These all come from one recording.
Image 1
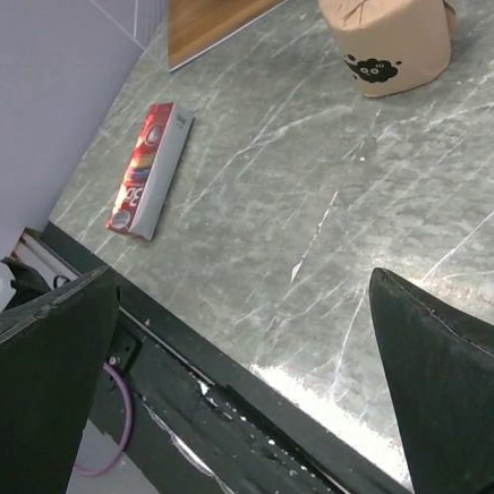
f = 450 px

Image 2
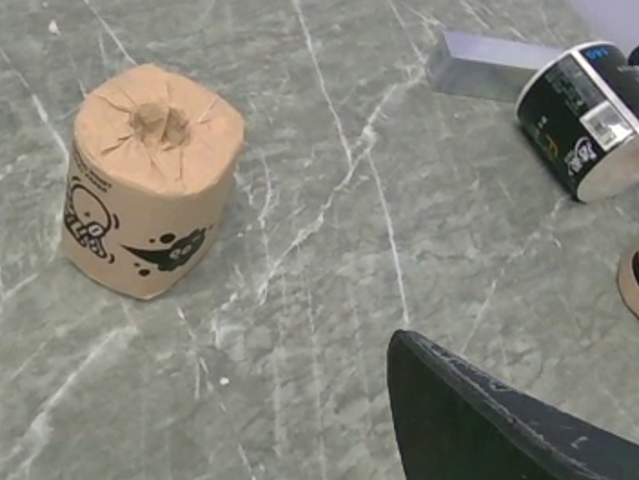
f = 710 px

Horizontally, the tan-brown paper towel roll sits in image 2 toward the left.
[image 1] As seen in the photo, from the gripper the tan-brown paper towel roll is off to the right.
